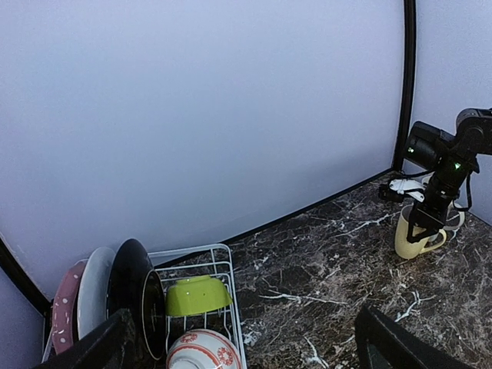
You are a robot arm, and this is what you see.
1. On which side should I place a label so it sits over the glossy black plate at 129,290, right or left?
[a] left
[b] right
[a]
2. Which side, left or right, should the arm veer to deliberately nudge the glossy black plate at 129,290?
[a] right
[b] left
[b]
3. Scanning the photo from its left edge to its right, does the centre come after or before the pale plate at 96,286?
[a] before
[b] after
[b]
